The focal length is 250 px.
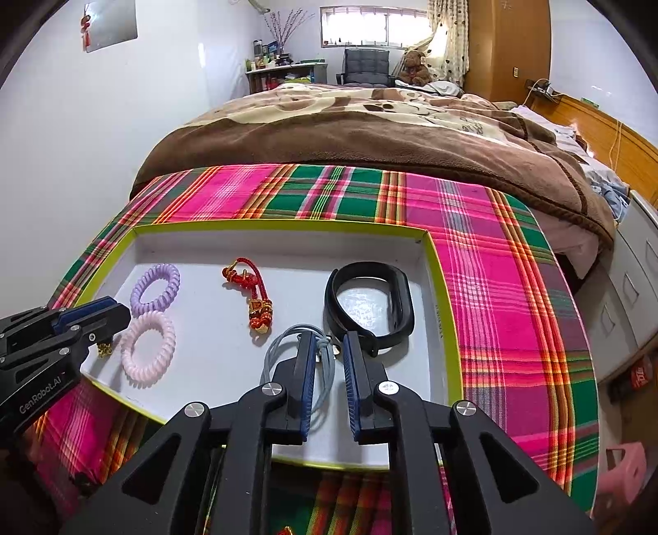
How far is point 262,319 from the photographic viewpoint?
0.152 metres

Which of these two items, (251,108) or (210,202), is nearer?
(210,202)

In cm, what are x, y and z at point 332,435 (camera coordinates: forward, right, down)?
(11.3, 0.3, 8.2)

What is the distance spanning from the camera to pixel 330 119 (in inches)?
25.92

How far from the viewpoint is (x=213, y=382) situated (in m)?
0.133

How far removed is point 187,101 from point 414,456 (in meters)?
2.137

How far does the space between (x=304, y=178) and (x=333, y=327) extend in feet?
0.703

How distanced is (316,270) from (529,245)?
226 mm

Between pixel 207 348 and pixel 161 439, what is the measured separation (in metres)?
0.107

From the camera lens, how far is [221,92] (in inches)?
64.65

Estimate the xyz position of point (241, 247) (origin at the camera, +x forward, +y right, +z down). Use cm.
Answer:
(19.9, -7.0, -2.3)

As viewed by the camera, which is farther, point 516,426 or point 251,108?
point 251,108

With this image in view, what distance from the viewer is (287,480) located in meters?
0.097

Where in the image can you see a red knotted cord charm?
(260,312)

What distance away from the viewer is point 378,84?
1852 millimetres

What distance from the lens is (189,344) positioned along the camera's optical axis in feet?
0.492

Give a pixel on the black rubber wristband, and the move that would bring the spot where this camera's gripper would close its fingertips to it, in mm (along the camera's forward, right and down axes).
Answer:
(370, 307), offset (36, 27, -16)

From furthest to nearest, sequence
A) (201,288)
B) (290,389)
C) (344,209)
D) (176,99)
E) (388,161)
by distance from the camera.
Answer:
1. (176,99)
2. (388,161)
3. (344,209)
4. (201,288)
5. (290,389)

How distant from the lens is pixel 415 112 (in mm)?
780
